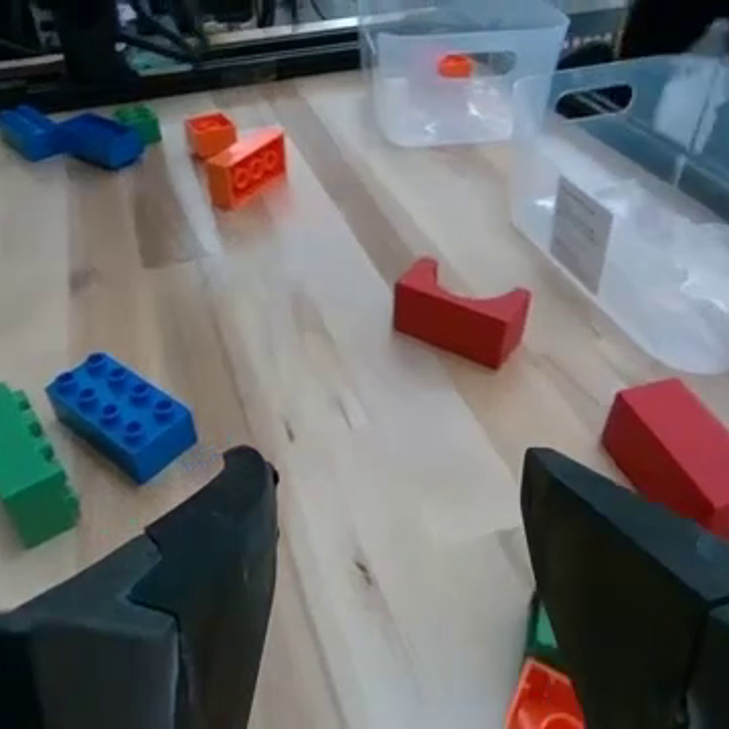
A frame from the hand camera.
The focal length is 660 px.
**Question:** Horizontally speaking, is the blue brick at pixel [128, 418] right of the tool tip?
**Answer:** No.

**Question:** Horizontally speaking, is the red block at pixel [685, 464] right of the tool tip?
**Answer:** Yes.

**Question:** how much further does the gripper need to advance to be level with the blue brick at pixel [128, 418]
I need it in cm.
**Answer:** I'd say 15.6 centimetres.

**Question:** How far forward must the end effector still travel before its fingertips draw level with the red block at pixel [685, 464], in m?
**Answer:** Estimated 0.115 metres.

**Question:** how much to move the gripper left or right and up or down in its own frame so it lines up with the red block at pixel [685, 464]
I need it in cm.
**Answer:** It's 11.7 centimetres to the right and 5.9 centimetres down in the gripper's frame.

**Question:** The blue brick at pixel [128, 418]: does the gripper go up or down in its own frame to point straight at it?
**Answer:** Shift down.

